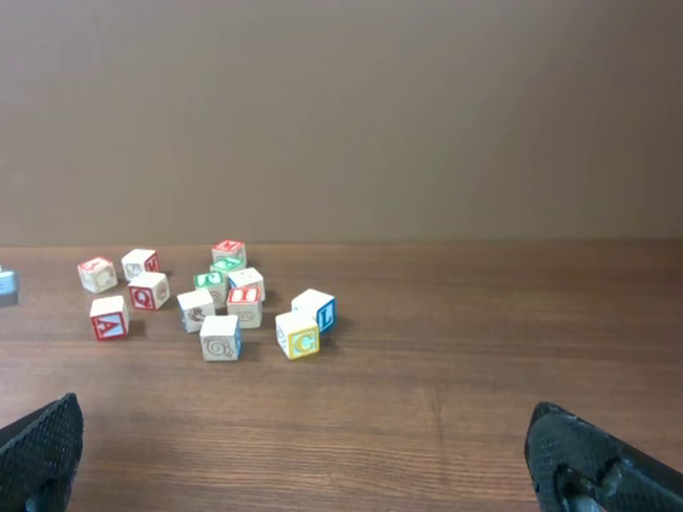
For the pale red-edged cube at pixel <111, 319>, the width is 3.3cm.
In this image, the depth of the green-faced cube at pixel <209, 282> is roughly 48.4cm.
